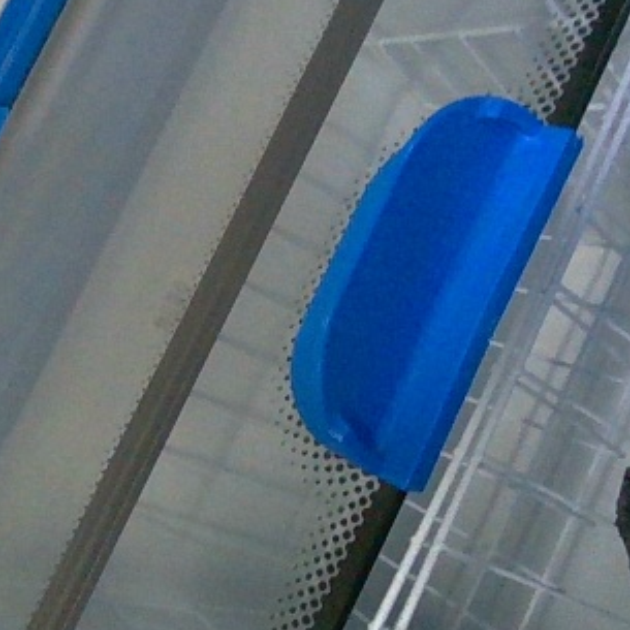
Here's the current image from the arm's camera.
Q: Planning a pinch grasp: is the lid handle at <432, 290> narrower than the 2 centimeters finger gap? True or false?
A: false
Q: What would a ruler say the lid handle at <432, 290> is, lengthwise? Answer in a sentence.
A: The length of the lid handle at <432, 290> is about 8.0 centimeters.
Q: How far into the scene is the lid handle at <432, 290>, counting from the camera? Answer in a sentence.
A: The picture puts the lid handle at <432, 290> at a depth of 17.0 centimeters.
